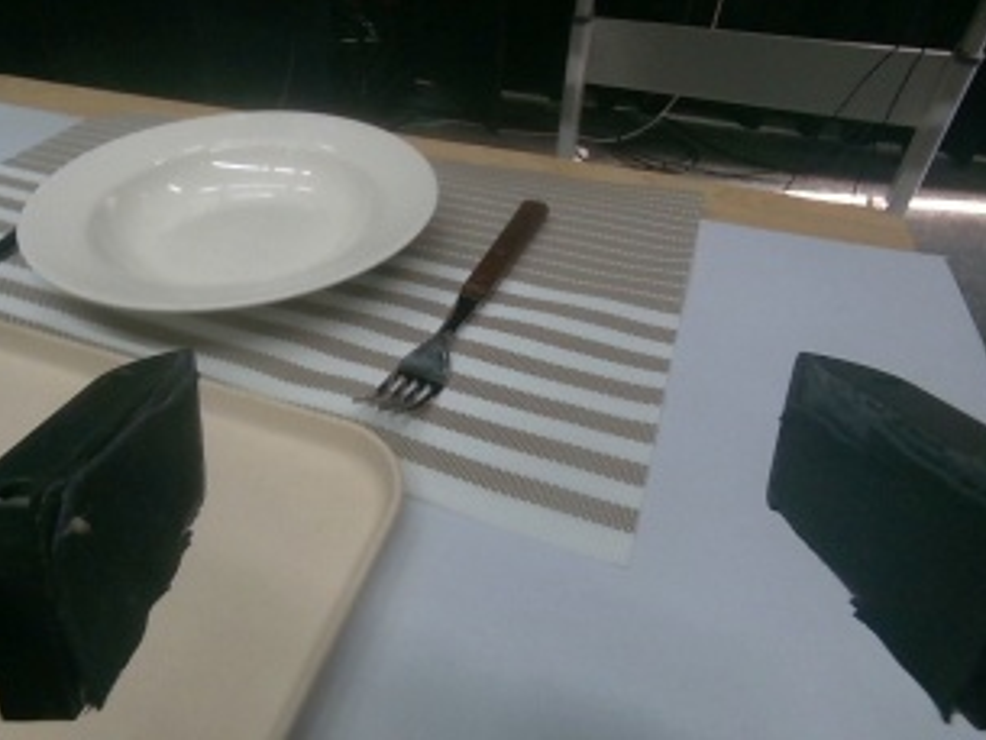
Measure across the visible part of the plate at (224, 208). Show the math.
Actual span ≈ 20.6 cm
Edges: (21, 240), (434, 181)
Span in pixels = √((434 - 21)² + (240 - 181)²) = 417 px
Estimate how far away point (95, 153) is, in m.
0.407
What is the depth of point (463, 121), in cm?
206.0
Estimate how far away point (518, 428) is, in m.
0.284
